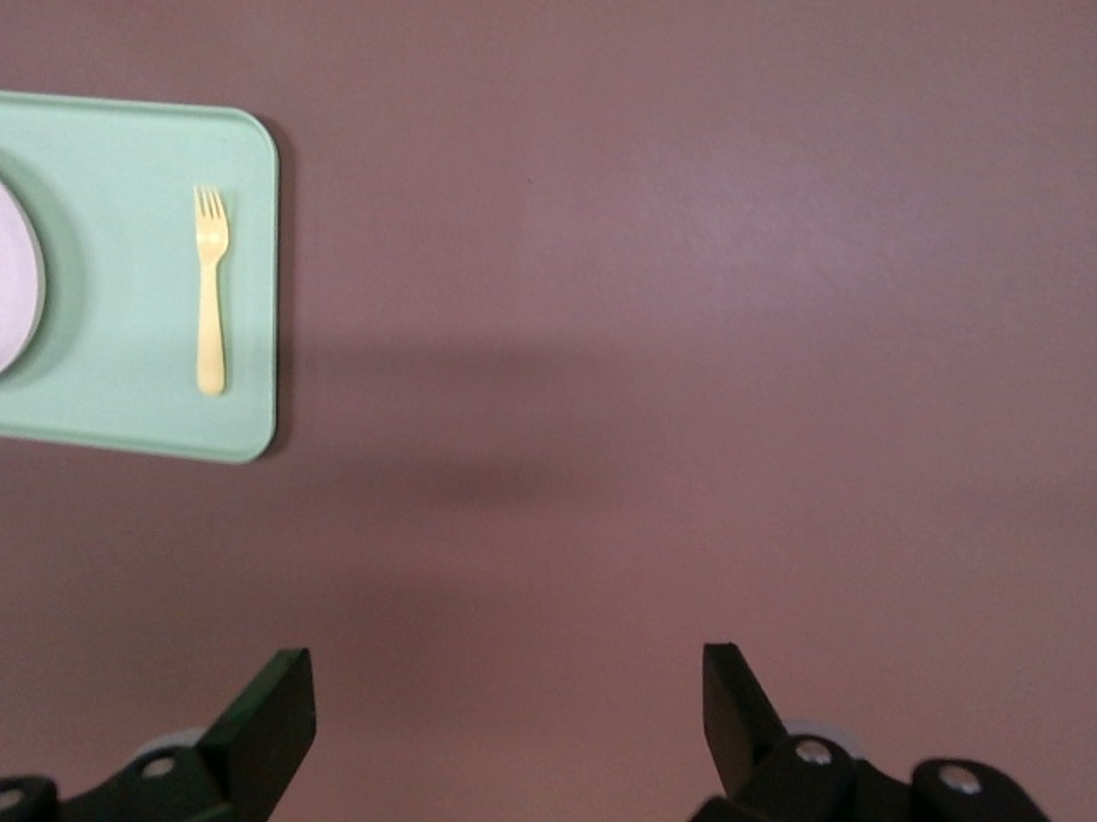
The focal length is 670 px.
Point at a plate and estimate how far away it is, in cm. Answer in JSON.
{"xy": [21, 256], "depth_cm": 51.7}
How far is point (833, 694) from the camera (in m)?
0.515
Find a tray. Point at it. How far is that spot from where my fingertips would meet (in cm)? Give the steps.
Where the fingertips would meet: at (509, 655), depth ≈ 16.4 cm
Tray: at (105, 172), depth ≈ 50.2 cm
Forward = object depth − fingertip depth = 50.2 − 16.4 = 33.8 cm
Right of the fingertips ≈ -33.1 cm
Down from the fingertips ≈ -24.5 cm
Total distance = √(forward² + right² + down²) = √(33.8² + (-33.1)² + (-24.5)²) = 53.3 cm
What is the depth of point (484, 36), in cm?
45.4
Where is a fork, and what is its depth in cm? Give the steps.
Location: (211, 221)
Edge pixels: (211, 187), (214, 394)
Span in the image = √((214 − 211)² + (394 − 187)²) = 207 px
True span ≈ 15.7 cm
Distance from the camera = focal length × true span ÷ span in the image = 670 × 15.7 ÷ 207 = 50.8 cm
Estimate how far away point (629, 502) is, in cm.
50.5
